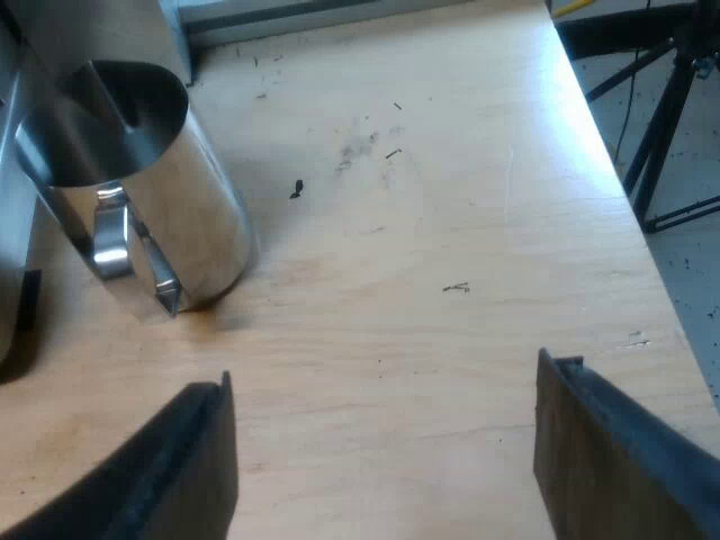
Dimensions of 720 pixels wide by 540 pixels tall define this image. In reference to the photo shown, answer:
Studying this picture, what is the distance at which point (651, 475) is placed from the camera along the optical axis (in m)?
0.080

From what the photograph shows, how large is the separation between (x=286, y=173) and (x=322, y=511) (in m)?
0.188

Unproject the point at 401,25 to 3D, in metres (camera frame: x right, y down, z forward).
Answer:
(0.020, -0.165, 0.444)

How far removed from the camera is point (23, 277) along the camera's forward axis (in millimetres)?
335

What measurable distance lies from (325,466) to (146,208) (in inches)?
4.96

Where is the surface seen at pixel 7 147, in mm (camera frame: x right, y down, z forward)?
(-180, -67, 344)

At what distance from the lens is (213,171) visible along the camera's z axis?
29.7cm

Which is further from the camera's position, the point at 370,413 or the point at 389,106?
the point at 389,106

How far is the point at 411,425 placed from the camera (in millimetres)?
288

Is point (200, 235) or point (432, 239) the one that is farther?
point (432, 239)

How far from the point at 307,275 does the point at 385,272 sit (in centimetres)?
3.9

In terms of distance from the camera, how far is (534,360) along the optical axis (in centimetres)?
29.9

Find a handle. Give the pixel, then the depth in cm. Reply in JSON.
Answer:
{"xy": [111, 239], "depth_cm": 25.2}

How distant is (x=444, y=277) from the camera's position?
32.9 centimetres

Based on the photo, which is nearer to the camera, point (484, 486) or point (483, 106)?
point (484, 486)

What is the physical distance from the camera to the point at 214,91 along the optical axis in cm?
42.7

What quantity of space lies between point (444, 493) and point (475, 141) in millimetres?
196

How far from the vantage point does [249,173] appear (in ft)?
1.260
